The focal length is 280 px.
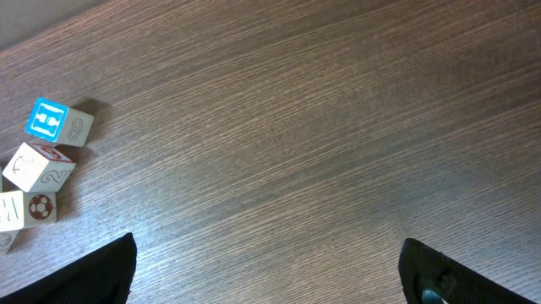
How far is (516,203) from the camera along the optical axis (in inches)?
8.21

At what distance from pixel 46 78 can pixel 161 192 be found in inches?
6.21

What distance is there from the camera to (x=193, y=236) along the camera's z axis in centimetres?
22.6

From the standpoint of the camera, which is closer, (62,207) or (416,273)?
(416,273)

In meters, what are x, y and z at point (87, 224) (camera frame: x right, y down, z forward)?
(-0.156, 0.063, 0.235)

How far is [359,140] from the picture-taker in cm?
22.4

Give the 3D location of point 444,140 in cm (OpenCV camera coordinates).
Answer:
(14.2, -0.9, 21.9)

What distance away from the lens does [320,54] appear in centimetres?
23.6

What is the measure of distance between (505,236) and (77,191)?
352 millimetres

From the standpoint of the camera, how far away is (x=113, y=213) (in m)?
0.234

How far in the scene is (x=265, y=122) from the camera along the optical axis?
233 mm

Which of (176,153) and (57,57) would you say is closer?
(176,153)

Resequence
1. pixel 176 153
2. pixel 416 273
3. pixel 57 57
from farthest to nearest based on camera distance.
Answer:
1. pixel 57 57
2. pixel 176 153
3. pixel 416 273

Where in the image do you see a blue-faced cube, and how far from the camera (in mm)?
[51,120], 216 mm

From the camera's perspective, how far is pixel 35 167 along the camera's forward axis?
21.3 centimetres

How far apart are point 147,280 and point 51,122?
149 millimetres

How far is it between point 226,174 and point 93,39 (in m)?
0.182

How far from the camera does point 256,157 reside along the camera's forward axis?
23.0 centimetres
